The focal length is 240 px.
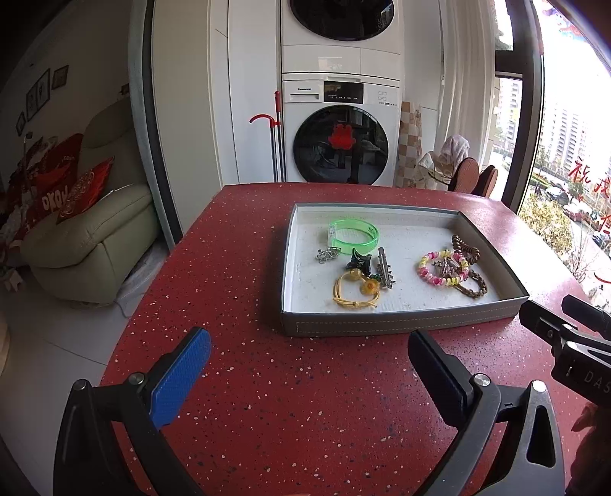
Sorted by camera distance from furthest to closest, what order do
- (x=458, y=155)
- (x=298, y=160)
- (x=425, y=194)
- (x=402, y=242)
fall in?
(x=298, y=160) → (x=458, y=155) → (x=425, y=194) → (x=402, y=242)

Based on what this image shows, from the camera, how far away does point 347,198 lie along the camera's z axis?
459 millimetres

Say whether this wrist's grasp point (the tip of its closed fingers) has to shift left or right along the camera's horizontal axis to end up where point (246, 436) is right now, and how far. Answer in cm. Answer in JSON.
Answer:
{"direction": "left", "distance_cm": 4.7}

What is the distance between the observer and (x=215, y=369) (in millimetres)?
185

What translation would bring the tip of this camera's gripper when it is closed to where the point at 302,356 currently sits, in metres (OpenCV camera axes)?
(-0.005, 0.051, 0.067)

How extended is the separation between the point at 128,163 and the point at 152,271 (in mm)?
617

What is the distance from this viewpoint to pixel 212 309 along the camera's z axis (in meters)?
0.241

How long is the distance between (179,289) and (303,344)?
174mm

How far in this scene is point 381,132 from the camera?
3.441ft

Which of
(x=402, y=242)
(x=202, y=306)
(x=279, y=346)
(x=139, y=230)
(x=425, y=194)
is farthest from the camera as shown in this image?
(x=139, y=230)

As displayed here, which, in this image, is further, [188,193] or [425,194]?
[188,193]

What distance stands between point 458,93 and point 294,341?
132.3 centimetres

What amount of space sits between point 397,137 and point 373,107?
20.8cm

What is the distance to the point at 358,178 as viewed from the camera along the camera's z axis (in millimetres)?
1211

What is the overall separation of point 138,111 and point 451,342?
4.028 feet

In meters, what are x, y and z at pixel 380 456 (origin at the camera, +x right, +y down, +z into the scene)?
(0.053, 0.145, 0.123)

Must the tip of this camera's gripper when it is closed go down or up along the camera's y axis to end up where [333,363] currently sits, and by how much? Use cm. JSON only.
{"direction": "down", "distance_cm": 5.5}

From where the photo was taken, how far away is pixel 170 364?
7.4 cm

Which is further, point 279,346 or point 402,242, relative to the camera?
point 402,242

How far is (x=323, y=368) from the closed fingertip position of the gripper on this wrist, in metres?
0.083

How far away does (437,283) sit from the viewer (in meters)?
0.251

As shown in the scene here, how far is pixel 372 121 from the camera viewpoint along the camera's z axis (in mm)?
1010

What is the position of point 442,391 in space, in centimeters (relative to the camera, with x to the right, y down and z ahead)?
(5.2, 5.0, 7.0)

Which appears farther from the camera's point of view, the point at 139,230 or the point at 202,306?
the point at 139,230

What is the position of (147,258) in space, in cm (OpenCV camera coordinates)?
(-89.6, -1.1, 110.1)

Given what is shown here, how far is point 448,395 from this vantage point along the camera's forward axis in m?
0.065

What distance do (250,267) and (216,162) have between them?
0.765 m
